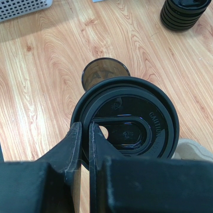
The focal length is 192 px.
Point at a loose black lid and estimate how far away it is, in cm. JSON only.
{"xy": [147, 111], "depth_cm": 14.2}
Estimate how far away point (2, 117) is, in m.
0.417
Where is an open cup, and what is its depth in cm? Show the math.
Position in the image: (104, 73)
Endpoints: (81, 78), (123, 64)
Apparent size = sqrt((123 - 81)**2 + (78 - 64)**2) = 44 px
Real size ~ 8.1 cm
Depth = focal length * real size / apparent size = 192 * 8.1 / 44 = 35.3 cm
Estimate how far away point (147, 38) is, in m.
0.479
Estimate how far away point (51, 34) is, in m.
0.482
